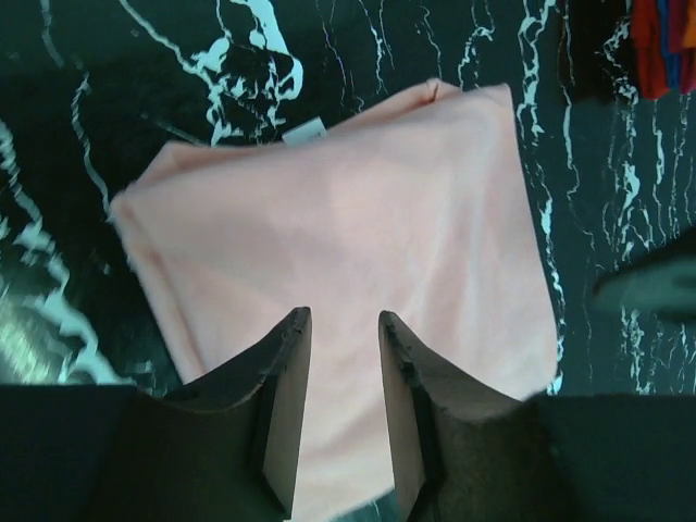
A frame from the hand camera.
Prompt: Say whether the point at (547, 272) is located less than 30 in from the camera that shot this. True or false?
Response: true

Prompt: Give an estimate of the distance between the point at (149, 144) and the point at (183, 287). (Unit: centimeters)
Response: 6.5 cm

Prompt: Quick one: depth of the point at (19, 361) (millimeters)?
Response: 174 mm

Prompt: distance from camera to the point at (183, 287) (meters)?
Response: 0.189 m

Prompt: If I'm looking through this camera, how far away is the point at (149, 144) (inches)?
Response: 7.3 in

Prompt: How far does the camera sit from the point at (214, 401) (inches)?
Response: 2.7 in

